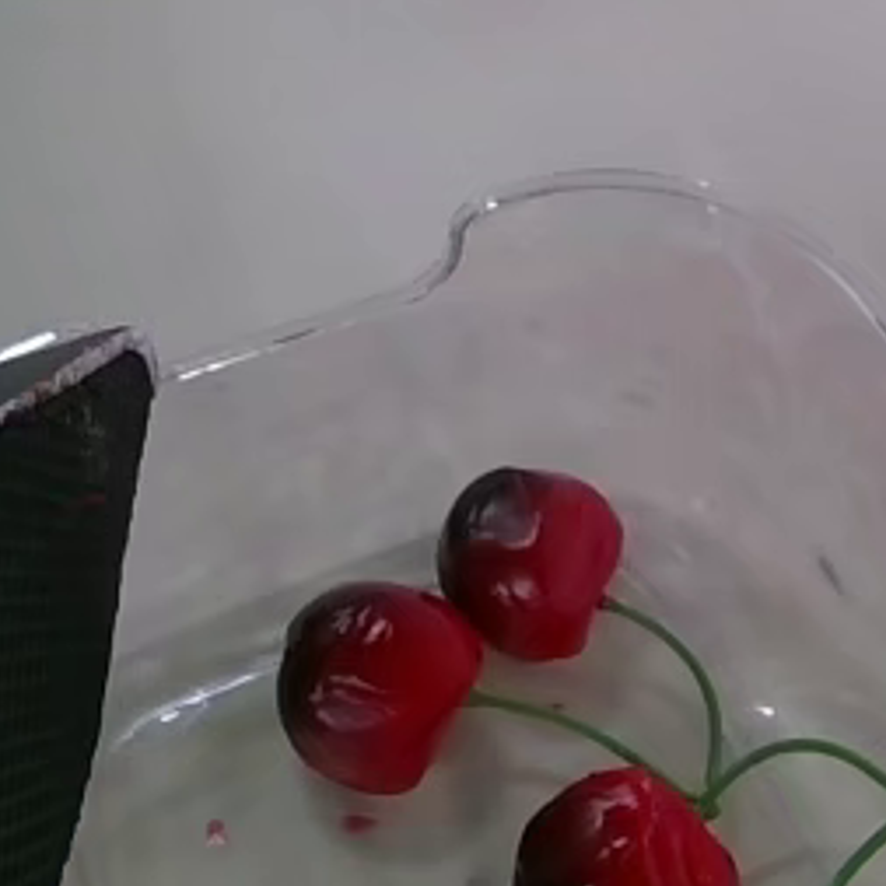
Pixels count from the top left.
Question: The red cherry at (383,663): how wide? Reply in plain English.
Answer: In reality, the red cherry at (383,663) is 2.7 cm wide.

